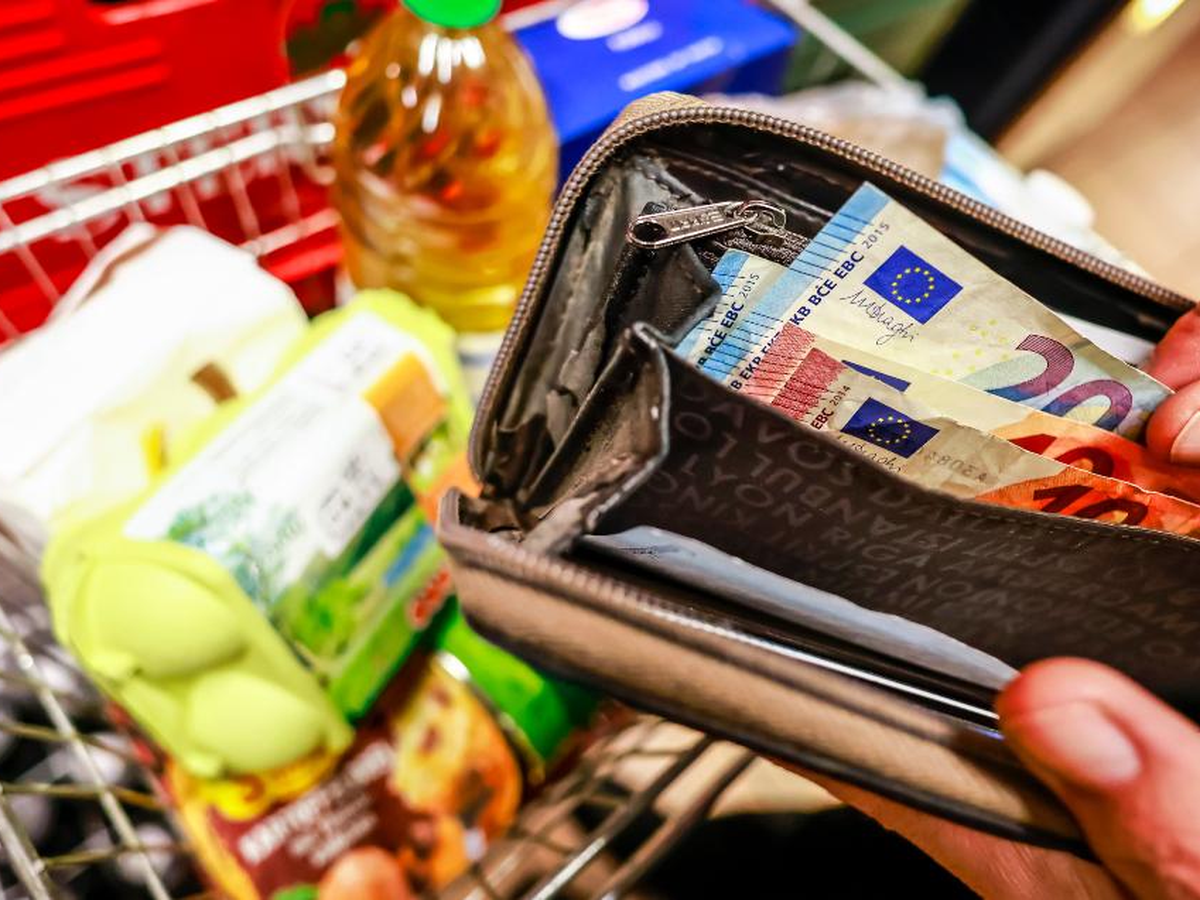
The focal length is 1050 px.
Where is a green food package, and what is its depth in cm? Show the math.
Position in the image: (274, 550)
Edges: (146, 729), (441, 322)
Size in the image = sqrt((441 - 146)^2 + (729 - 322)^2) = 503 px
Real size: about 18.9 cm
Distance from the camera = focal length * real size / size in the image = 1050 * 18.9 / 503 = 39.5 cm
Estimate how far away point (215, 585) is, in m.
0.36
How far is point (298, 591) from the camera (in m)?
0.39
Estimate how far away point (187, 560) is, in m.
0.36
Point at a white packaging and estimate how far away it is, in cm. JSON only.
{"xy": [103, 382], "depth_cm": 41.8}
